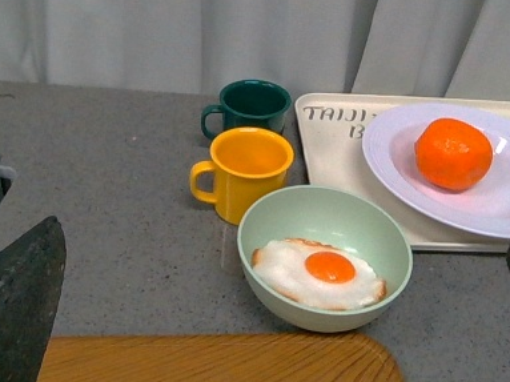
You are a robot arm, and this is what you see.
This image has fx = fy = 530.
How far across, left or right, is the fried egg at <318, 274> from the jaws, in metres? Right 0.058m
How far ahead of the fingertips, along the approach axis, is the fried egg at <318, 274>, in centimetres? 23.3cm
